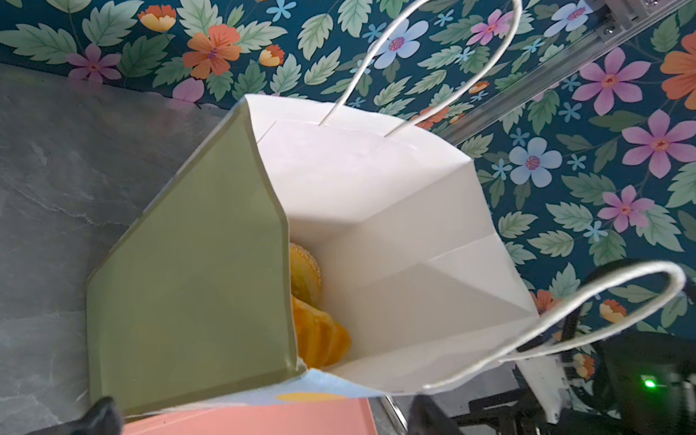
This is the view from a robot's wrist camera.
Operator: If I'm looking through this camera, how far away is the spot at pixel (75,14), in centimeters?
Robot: 34.1 centimeters.
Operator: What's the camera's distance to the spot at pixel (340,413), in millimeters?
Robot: 480 millimeters.
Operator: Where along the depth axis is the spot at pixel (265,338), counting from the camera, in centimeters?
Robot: 15.1 centimeters.
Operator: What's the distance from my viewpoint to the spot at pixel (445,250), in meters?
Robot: 0.321 meters.
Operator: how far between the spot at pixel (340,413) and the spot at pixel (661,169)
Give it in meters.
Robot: 0.620 meters.
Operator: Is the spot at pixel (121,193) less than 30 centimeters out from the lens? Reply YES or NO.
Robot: NO.
